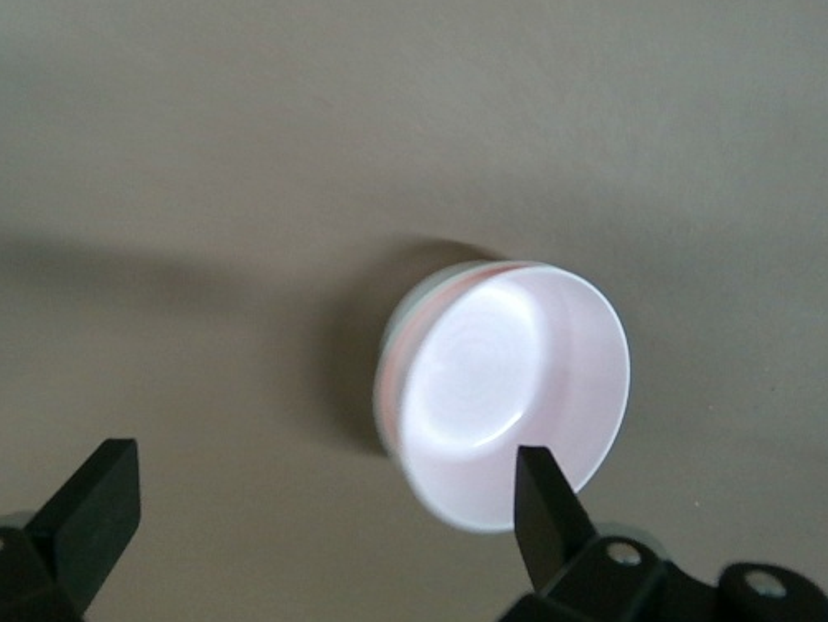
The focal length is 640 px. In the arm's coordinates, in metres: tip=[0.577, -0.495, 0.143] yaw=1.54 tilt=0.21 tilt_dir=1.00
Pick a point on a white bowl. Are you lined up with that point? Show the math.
White bowl: at (503, 355)
Going straight down, the gripper lands at: (291, 313)
Offset right in the picture: about 0.099 m
Offset up in the picture: about -0.024 m
Picture right, in the arm's axes = (cos(yaw), sin(yaw)) = (cos(1.54), sin(1.54)) = (0.031, 1.000)
Picture up, in the arm's axes = (-sin(yaw), cos(yaw)) = (-1.000, 0.031)
Move = offset right * picture right + offset up * picture up = 0.099 * (0.031, 1.000) + (-0.024) * (-1.000, 0.031) = (0.027, 0.098) m
Target = tip + move = (0.577, -0.495) + (0.027, 0.098) = (0.604, -0.397) m
Length of the move = sqrt(0.027^2 + 0.098^2) = 0.102 m
Lined up (within 0.02 m)? 0.102 >= 0.02, so no
